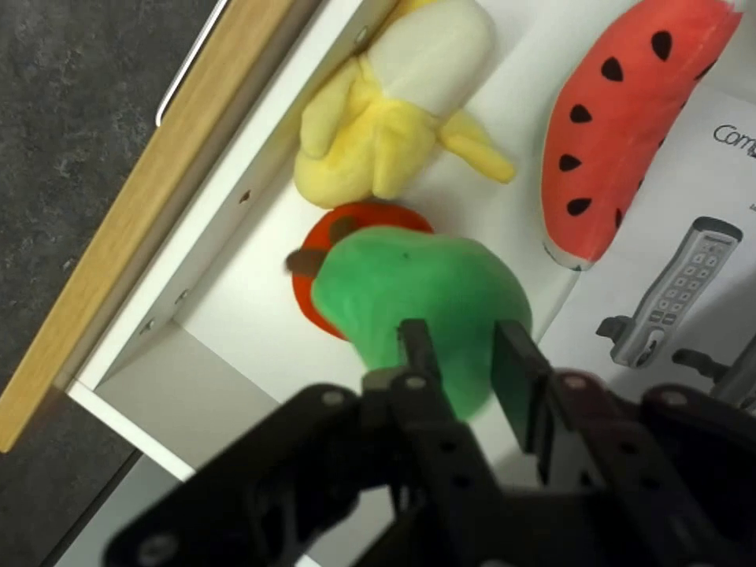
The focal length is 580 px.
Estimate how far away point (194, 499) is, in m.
0.091
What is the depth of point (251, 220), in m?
0.367
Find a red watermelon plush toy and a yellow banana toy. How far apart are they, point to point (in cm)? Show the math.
Red watermelon plush toy: at (620, 134), depth ≈ 25.4 cm
Yellow banana toy: at (388, 118), depth ≈ 27.2 cm
Gap across the image ≈ 10.2 cm
Depth gap = 27.2 − 25.4 = 1.8 cm
Straight-line distance = √(gap across the image² + depth gap²) = √(10.2² + 1.8²) = 10.4 cm
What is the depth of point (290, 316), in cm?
38.9
